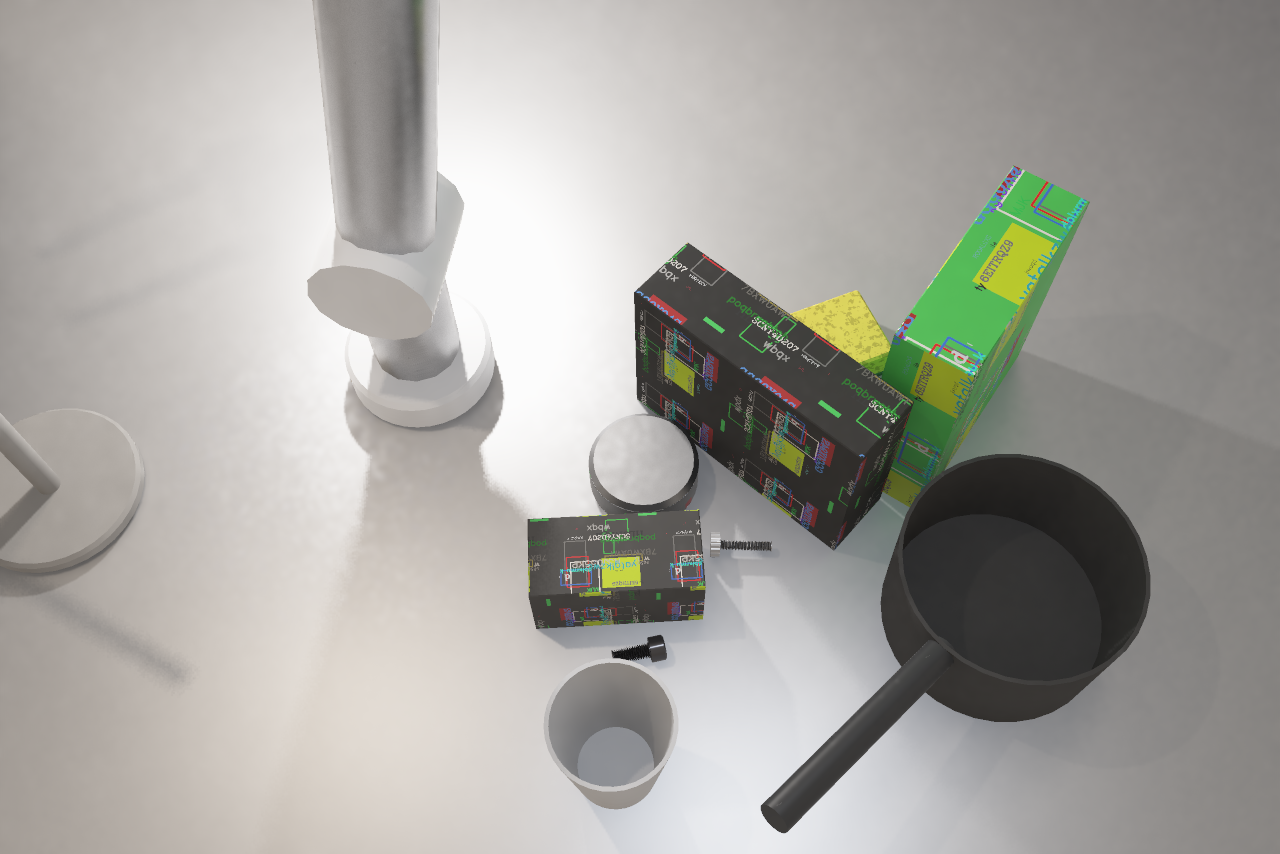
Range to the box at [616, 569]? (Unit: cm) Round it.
Around 91 cm

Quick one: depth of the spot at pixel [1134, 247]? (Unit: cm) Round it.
Around 112 cm

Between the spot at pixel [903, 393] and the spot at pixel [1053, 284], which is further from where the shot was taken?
The spot at pixel [1053, 284]

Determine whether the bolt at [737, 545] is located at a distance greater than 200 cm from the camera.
No

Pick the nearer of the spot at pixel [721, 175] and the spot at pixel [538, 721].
The spot at pixel [538, 721]

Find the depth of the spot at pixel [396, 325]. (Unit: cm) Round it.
Around 92 cm

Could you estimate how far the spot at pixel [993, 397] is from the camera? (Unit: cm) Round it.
Around 105 cm

